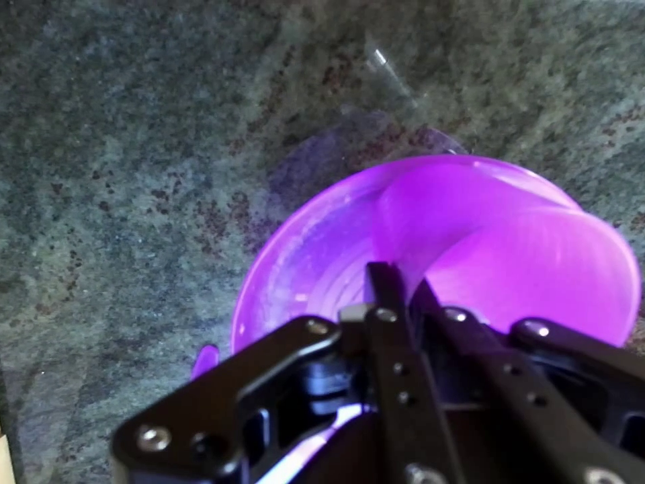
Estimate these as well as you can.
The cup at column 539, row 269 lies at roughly 18.7 cm from the camera.
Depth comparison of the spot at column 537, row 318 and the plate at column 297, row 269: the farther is the plate at column 297, row 269.
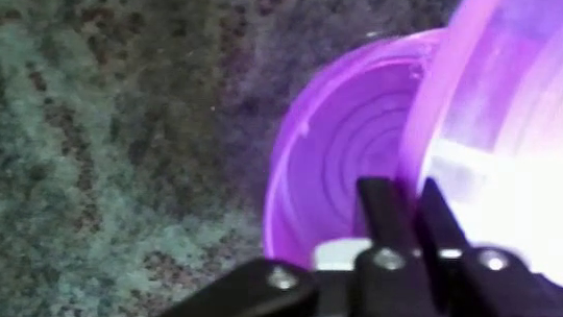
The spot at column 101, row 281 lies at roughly 28.0 cm from the camera.
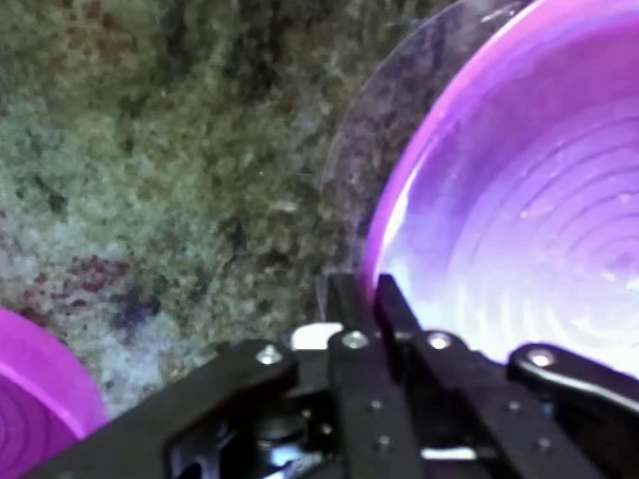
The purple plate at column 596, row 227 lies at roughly 18.5 cm from the camera.
